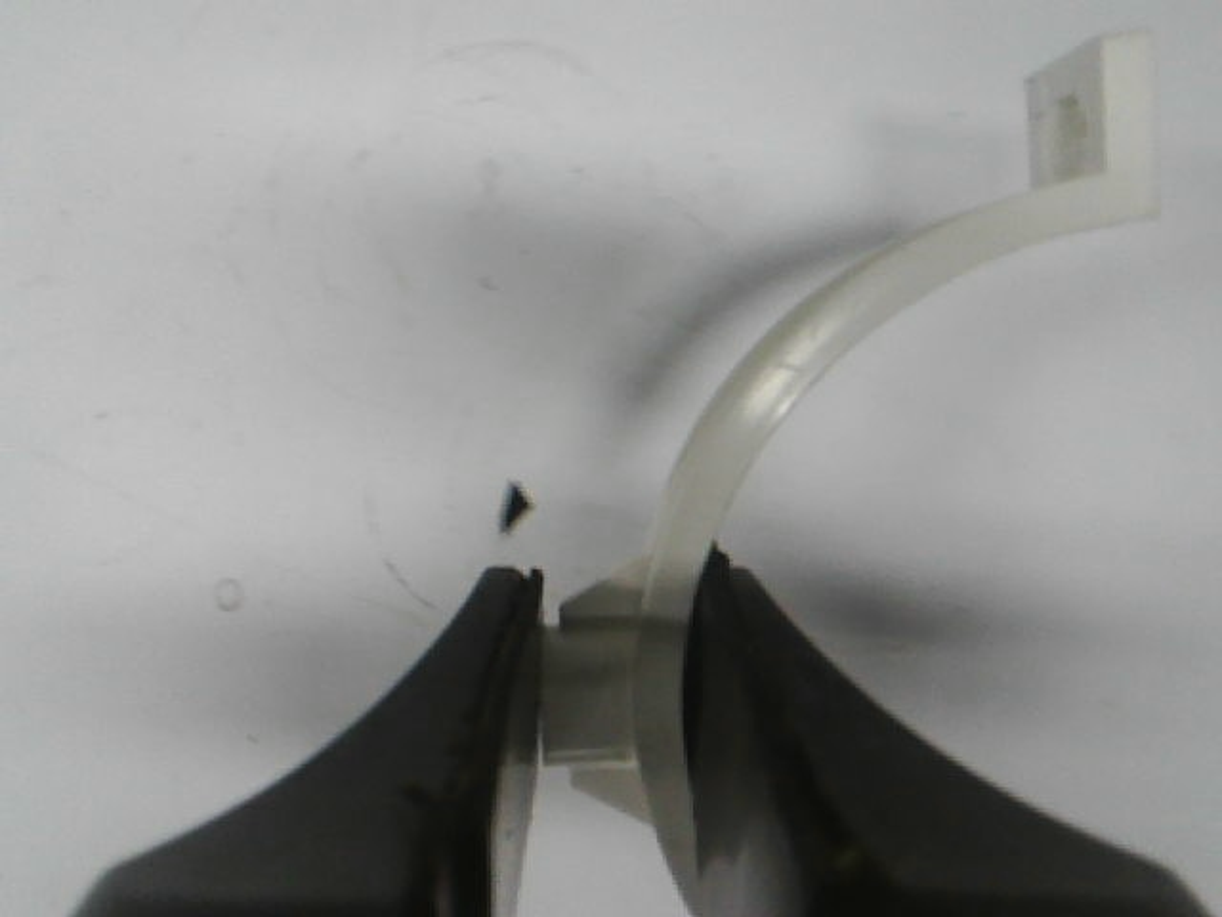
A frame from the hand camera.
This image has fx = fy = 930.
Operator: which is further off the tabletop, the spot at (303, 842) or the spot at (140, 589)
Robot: the spot at (303, 842)
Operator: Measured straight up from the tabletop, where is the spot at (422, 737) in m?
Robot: 0.084 m
